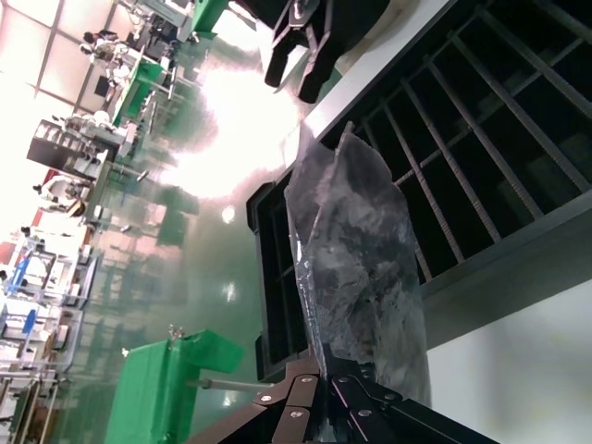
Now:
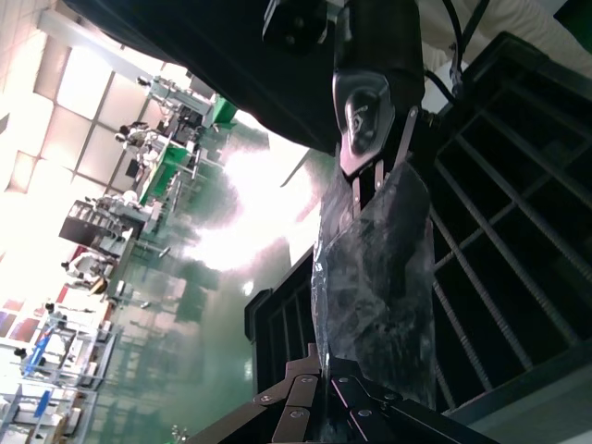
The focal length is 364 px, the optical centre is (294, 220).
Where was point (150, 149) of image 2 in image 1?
[120, 64]
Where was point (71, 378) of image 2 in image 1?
[55, 299]
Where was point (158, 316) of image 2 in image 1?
[139, 241]
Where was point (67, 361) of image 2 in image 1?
[49, 282]
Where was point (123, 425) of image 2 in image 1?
[111, 340]
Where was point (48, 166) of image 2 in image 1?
[6, 80]
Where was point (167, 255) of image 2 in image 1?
[146, 179]
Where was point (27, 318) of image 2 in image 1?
[3, 242]
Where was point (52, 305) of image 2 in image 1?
[28, 229]
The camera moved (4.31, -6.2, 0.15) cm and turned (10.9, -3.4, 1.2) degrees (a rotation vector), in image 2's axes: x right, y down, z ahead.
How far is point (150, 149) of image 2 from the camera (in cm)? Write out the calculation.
Same point in image 1: (120, 64)
Lens distortion: small
Corrected for the turn = (120, 64) rotated by (-10.9, 3.4, -1.2) degrees = (153, 147)
Disparity in x = 153 - 150 = 3 px, too small to triangulate
Depth by eye ≈ 682.8 cm
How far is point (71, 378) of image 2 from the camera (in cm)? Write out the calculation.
Same point in image 1: (55, 299)
Lens distortion: small
Corrected for the turn = (55, 299) rotated by (-10.9, 3.4, -1.2) degrees = (74, 376)
Disparity in x = 74 - 71 = 3 px, too small to triangulate
Depth by eye ≈ 635.7 cm
